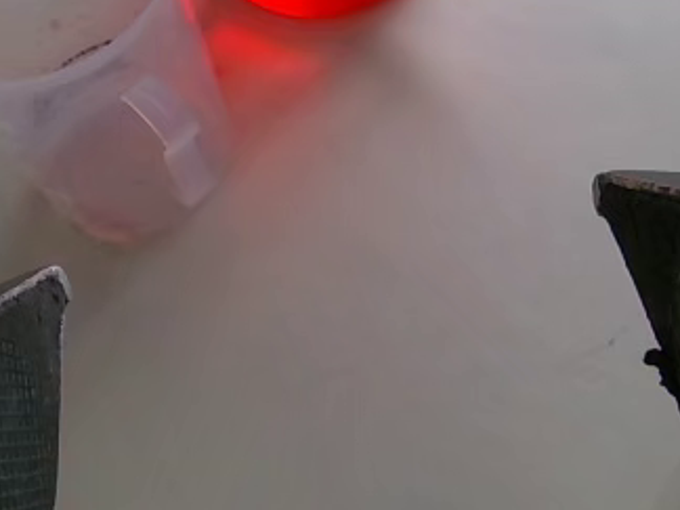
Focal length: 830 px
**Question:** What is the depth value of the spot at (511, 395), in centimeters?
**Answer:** ~22.4 cm

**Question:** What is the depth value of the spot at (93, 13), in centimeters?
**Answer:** ~24.0 cm

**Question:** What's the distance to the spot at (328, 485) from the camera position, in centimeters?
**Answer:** ~21.5 cm

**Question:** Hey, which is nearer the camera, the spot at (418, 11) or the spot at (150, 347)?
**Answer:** The spot at (150, 347)

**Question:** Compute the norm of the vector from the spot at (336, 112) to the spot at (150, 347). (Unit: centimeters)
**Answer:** ~9.4 cm

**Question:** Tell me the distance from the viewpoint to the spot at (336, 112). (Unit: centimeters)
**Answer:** ~26.5 cm

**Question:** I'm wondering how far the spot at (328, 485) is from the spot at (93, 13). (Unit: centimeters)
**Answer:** ~15.0 cm

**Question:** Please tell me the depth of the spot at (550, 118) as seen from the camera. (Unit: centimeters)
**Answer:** ~26.0 cm

